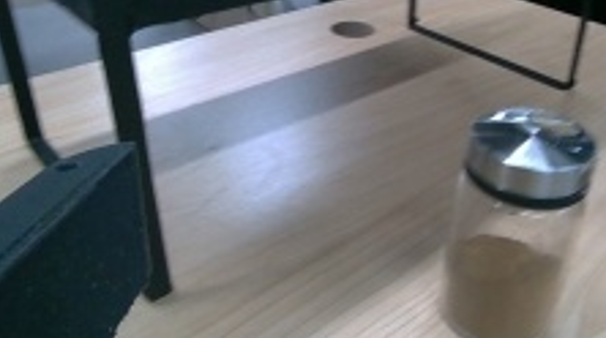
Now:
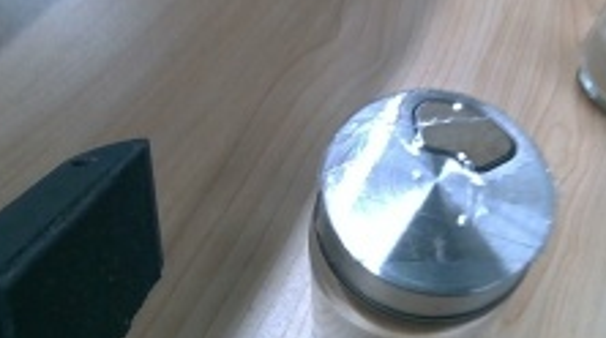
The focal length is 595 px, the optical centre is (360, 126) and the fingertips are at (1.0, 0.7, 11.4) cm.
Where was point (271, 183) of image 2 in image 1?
[433, 221]
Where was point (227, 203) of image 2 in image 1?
[402, 223]
